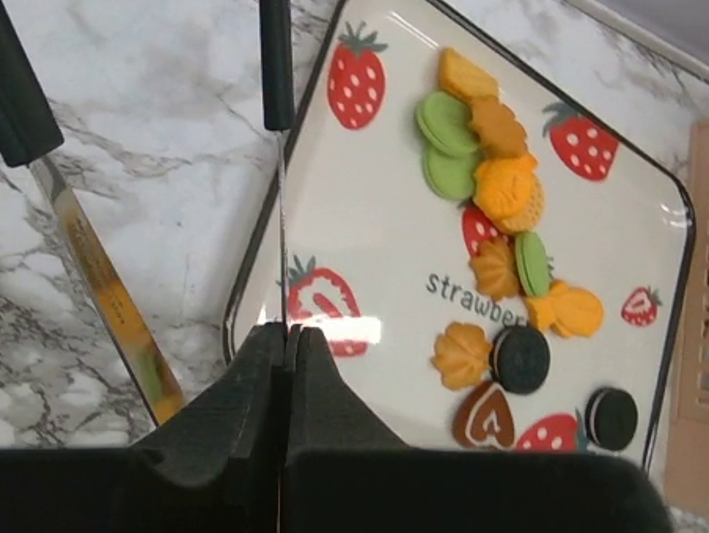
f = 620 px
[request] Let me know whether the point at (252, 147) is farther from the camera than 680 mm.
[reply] no
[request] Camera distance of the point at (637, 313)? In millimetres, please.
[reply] 491
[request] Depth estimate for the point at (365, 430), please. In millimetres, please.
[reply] 84
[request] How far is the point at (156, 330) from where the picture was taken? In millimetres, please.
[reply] 301
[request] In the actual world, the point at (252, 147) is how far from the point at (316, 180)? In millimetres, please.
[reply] 41
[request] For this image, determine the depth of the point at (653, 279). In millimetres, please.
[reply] 502
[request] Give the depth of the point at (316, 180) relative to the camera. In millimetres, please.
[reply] 347
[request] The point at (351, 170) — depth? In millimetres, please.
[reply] 359
